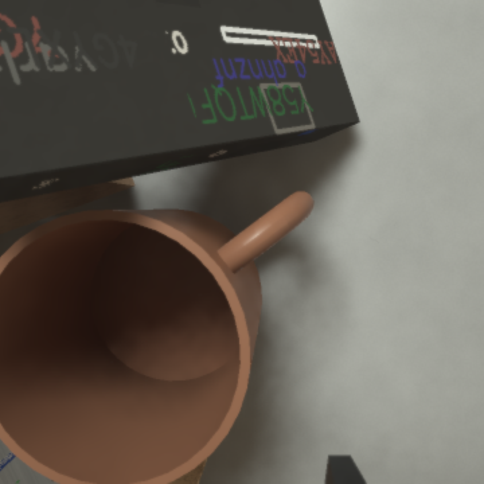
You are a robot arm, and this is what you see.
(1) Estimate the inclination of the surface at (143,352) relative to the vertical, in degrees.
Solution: 90
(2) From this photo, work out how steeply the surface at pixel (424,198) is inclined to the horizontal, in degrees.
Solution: 0
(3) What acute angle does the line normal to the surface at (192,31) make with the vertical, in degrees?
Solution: 55
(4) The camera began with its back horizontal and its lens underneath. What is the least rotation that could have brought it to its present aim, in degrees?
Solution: 5
